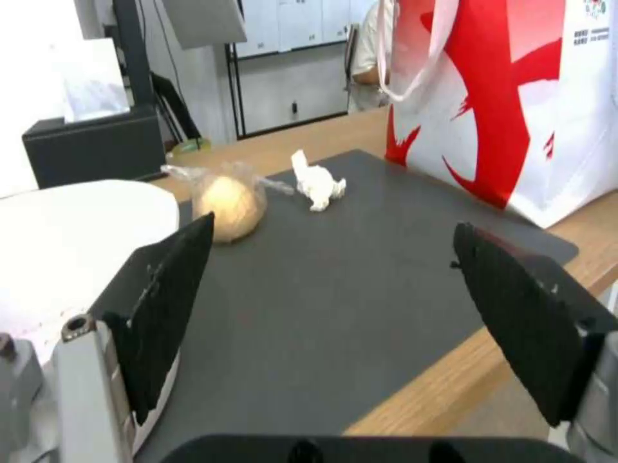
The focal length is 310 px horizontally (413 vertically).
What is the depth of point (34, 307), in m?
0.273
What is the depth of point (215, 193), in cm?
37.7
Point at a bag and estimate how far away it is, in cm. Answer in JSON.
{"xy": [503, 111], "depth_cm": 35.4}
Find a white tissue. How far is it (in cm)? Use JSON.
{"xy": [316, 184], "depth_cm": 43.3}
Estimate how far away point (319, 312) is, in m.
0.289
